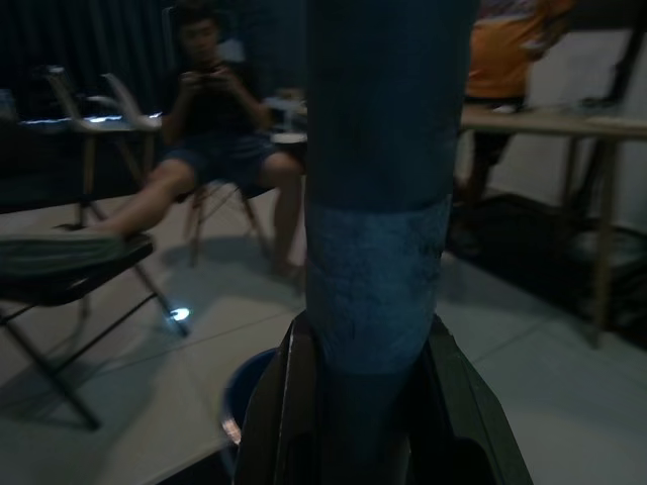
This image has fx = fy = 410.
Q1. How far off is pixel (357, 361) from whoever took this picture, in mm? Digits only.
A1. 72

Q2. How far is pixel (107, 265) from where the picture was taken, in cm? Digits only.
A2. 102.3

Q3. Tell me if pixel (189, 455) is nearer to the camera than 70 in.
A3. Yes

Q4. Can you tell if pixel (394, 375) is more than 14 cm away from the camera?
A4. No

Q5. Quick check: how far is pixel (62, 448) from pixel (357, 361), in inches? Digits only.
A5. 45.5

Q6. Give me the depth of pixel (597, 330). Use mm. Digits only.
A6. 1241

